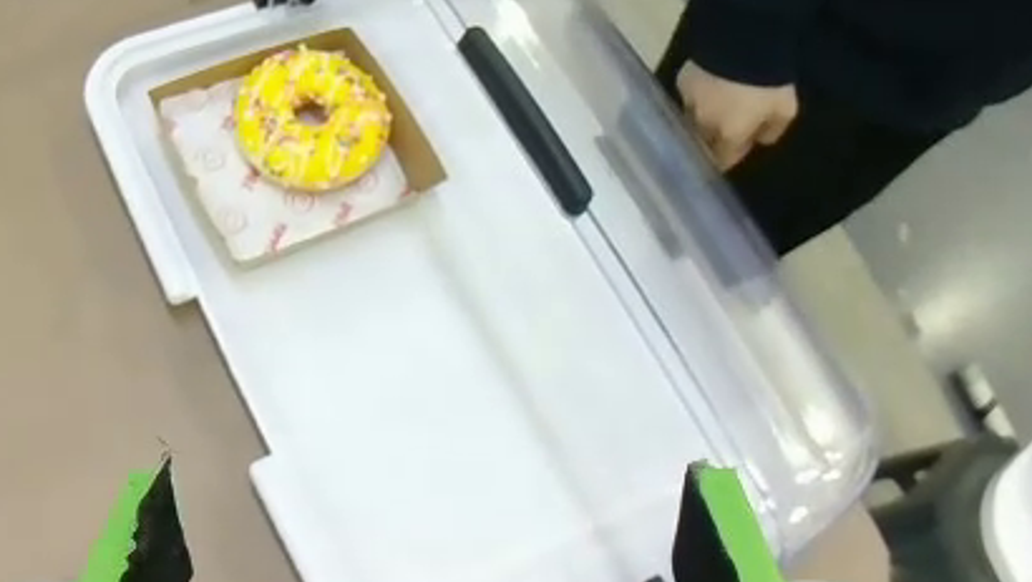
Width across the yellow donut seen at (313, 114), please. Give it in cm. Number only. 9.3
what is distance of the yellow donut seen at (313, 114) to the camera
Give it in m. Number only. 0.560
